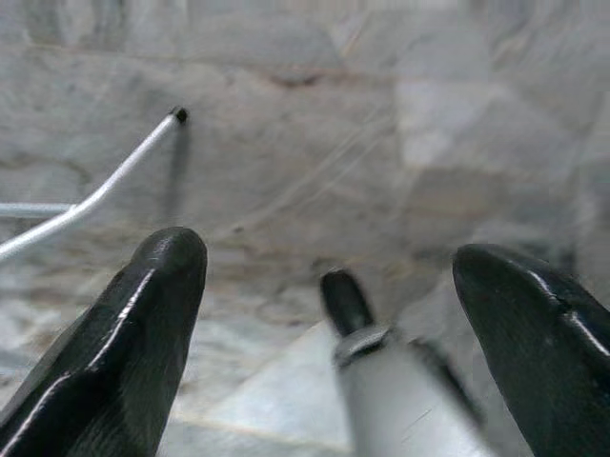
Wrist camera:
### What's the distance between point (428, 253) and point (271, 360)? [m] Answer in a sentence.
The 3D distance between point (428, 253) and point (271, 360) comes to 0.318 metres.

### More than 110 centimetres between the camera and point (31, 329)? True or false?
false

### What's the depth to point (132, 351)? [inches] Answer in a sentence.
Looking through the camera, point (132, 351) is about 2.4 inches away.

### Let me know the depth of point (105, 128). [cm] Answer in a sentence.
The camera is separated from point (105, 128) by 69.6 centimetres.

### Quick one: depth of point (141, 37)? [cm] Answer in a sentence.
Seen from the camera, point (141, 37) lies at a depth of 70.1 centimetres.

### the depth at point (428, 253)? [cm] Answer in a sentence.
The camera sees point (428, 253) at a depth of 64.2 centimetres.

